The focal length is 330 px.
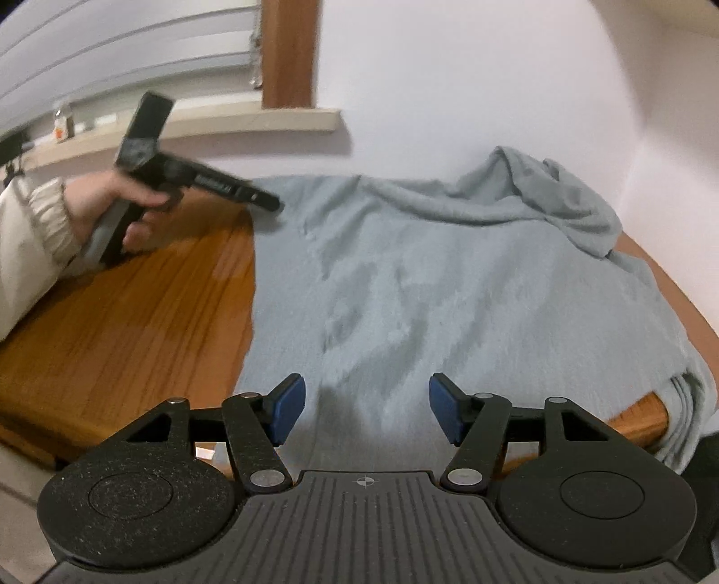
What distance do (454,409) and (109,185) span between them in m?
0.321

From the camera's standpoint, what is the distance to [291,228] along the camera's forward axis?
12.65 inches

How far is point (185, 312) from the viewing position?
241 millimetres

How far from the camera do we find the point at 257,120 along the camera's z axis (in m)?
0.386

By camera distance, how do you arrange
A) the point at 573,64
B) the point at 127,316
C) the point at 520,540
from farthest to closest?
the point at 573,64
the point at 127,316
the point at 520,540

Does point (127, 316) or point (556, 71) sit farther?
point (556, 71)

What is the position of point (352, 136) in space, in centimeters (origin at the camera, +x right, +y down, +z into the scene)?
(-1.8, -23.9, 44.9)

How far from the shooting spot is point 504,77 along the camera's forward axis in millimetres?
370

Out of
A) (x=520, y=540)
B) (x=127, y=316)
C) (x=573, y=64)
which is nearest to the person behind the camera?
(x=520, y=540)

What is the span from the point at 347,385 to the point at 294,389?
8.5 cm

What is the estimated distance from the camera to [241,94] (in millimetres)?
431

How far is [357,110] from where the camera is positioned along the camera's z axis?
0.424 metres

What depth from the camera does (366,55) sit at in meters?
0.371

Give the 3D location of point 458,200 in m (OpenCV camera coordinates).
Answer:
(0.118, -0.126, 0.399)

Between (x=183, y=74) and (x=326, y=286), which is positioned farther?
(x=183, y=74)

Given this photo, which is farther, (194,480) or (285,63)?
(285,63)

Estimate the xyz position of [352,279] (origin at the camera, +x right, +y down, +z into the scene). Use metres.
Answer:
(-0.010, -0.017, 0.266)

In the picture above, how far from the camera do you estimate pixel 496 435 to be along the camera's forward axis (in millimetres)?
70

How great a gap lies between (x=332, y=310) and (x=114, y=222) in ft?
0.772

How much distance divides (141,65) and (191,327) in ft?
1.538

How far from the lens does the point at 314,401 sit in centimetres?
18.2

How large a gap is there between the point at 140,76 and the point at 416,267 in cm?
53.4

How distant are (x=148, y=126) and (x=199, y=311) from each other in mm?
191
